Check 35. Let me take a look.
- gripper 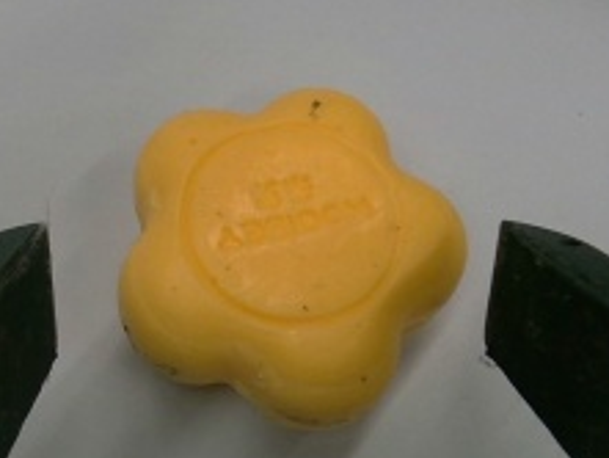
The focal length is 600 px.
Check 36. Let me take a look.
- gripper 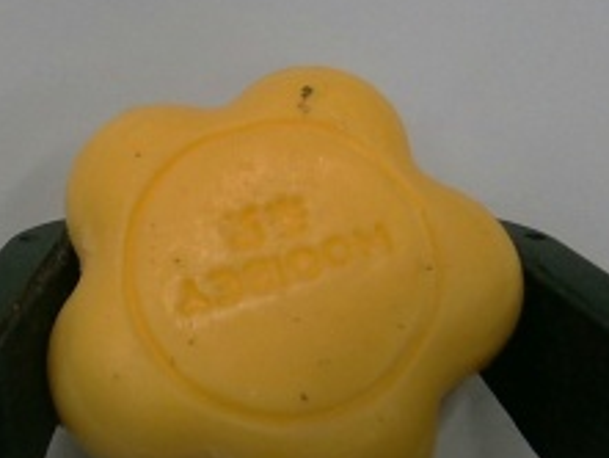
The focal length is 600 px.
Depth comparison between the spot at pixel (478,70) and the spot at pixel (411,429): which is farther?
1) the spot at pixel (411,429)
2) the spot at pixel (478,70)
2)
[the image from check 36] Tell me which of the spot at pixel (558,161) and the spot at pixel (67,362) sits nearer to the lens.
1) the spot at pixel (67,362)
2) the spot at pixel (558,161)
1)
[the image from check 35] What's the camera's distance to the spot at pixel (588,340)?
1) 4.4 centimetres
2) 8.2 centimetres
2)
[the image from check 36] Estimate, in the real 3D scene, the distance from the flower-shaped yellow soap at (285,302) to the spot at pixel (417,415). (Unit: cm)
1.9 centimetres
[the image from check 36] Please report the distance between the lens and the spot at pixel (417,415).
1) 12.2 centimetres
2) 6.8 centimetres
2)
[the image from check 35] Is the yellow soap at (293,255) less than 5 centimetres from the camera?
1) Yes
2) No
2)
